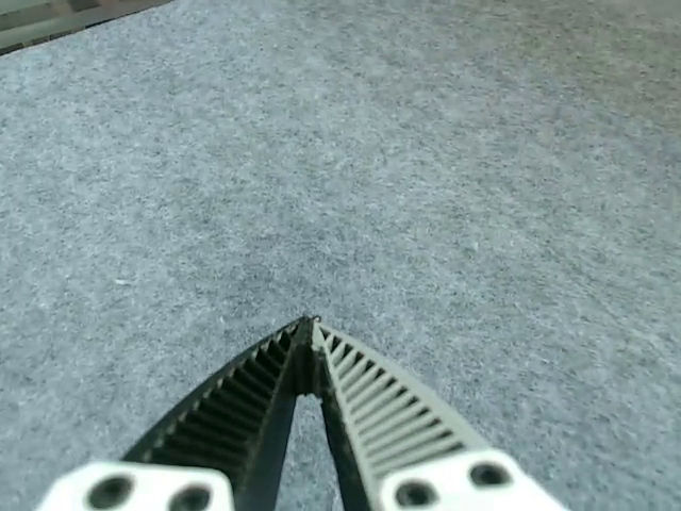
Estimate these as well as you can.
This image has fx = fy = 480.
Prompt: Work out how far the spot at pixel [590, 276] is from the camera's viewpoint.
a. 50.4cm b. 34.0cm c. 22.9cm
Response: c. 22.9cm

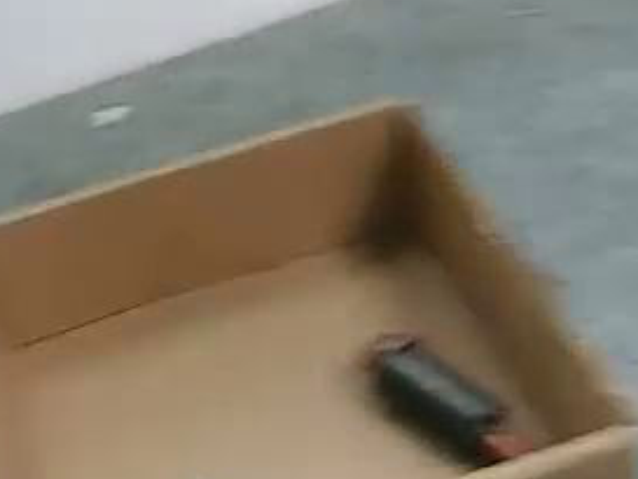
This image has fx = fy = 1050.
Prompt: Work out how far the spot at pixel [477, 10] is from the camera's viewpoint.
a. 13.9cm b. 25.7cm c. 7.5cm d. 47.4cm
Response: d. 47.4cm

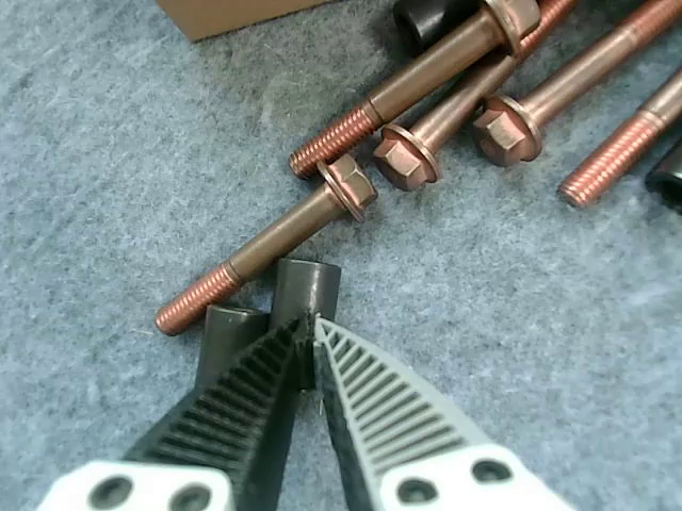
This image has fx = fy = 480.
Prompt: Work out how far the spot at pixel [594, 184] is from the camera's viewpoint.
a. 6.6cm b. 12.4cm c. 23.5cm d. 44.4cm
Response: b. 12.4cm

